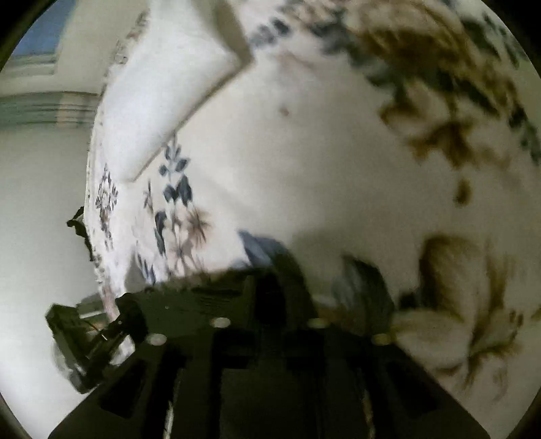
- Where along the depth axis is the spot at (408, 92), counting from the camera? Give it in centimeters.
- 8.6 centimeters
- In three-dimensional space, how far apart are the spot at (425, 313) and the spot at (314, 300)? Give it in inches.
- 3.0 inches
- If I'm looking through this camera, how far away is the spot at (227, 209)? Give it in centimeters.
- 16.8 centimeters
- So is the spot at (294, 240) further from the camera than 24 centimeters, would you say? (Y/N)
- N
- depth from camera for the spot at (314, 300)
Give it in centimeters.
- 13.3 centimeters
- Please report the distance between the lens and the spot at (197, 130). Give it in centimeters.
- 18.3 centimeters
